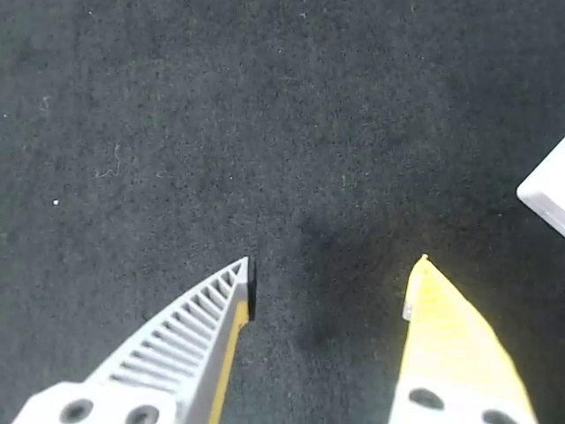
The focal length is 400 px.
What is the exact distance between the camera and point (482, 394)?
75 mm

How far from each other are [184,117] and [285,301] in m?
0.088

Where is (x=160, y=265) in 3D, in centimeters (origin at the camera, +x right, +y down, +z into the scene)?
(-4.6, 2.4, 16.5)

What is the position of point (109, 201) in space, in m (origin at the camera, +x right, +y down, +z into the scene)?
(-0.070, -0.002, 0.172)

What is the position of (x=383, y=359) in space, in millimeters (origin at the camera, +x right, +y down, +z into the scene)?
(40, 56, 148)

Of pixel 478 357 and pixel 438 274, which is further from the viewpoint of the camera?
pixel 438 274

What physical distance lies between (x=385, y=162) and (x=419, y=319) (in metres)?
0.075

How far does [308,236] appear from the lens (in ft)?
0.517

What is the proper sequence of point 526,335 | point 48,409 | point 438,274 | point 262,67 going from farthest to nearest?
1. point 262,67
2. point 526,335
3. point 438,274
4. point 48,409

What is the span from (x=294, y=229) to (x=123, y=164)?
7.9cm

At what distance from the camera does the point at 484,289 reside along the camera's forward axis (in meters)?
0.146

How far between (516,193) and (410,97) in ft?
0.174

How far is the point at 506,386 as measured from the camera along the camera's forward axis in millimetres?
76

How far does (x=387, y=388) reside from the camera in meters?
0.146

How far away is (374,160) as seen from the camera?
0.158 meters

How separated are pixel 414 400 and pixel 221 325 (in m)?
0.043

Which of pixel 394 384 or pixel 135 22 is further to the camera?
pixel 135 22

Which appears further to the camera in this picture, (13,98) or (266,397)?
(13,98)

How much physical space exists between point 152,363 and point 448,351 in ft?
0.208

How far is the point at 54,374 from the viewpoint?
6.51 inches

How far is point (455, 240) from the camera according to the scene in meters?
0.150

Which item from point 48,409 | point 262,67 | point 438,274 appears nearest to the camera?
point 48,409

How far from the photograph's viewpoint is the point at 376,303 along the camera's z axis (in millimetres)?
150
